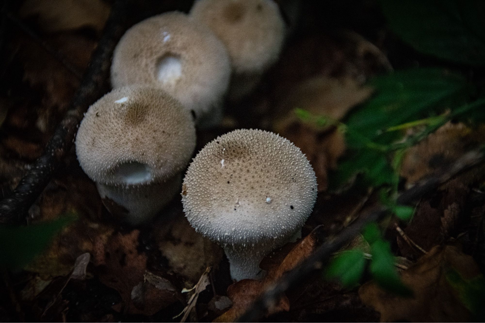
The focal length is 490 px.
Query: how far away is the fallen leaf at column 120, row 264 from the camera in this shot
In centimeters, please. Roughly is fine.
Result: 18
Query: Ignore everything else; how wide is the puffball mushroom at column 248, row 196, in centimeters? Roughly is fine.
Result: 4
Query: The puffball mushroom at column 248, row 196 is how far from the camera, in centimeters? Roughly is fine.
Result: 15
